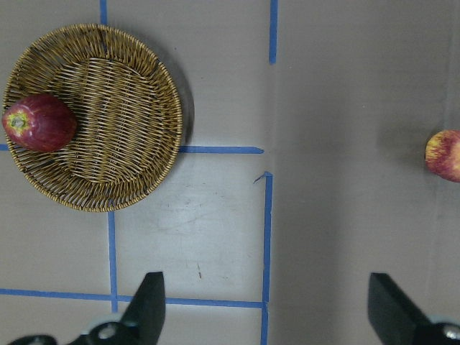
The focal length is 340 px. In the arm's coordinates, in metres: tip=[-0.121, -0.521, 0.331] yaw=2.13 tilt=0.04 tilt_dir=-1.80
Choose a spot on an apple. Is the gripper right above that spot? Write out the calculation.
Apple: pixel (39, 122)
Going straight down, the gripper lands at: (255, 158)
Error right in the picture: about -0.269 m
Error up in the picture: about 0.057 m
Picture right, in the arm's axes = (cos(yaw), sin(yaw)) = (cos(2.13), sin(2.13)) = (-0.531, 0.848)
Picture up, in the arm's axes = (-sin(yaw), cos(yaw)) = (-0.848, -0.531)
Move = error right * picture right + error up * picture up = -0.269 * (-0.531, 0.848) + 0.057 * (-0.848, -0.531) = (0.095, -0.258) m
Goal = tip + move = (-0.121, -0.521) + (0.095, -0.258) = (-0.026, -0.779) m
Length of the move = sqrt(0.095^2 + (-0.258)^2) = 0.275 m
Lined up (within 0.02 m)? 0.275 >= 0.02, so no
